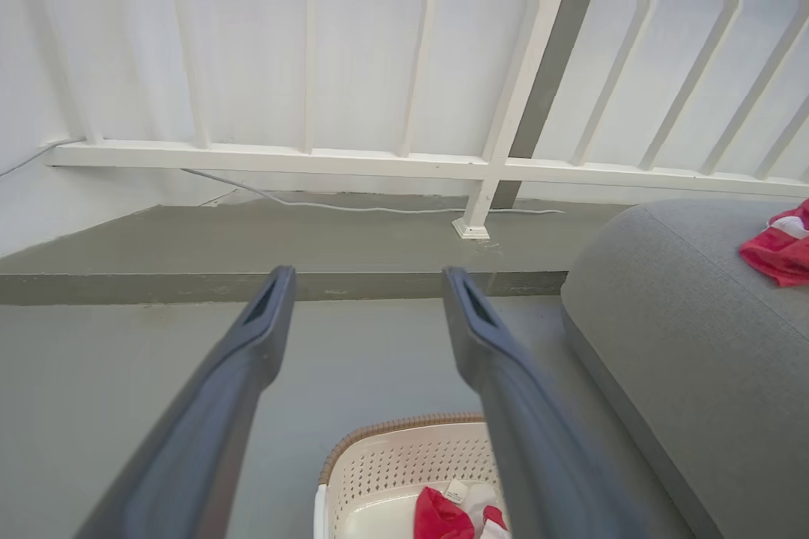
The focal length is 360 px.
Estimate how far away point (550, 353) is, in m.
0.70
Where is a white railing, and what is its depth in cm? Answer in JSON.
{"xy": [204, 154], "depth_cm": 67.7}
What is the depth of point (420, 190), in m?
1.04
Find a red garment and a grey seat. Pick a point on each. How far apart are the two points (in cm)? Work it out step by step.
Red garment: at (443, 515), depth: about 45.4 cm
Grey seat: at (703, 343), depth: about 41.7 cm
Gap across the image: about 37.9 cm
Depth gap = 45.4 - 41.7 = 3.7 cm
Straight-line distance = sqrt(gap across the image^2 + depth gap^2) = sqrt(37.9^2 + 3.7^2) = 38.1 cm
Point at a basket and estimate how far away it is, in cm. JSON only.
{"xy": [404, 455], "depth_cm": 45.0}
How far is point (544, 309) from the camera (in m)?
0.80
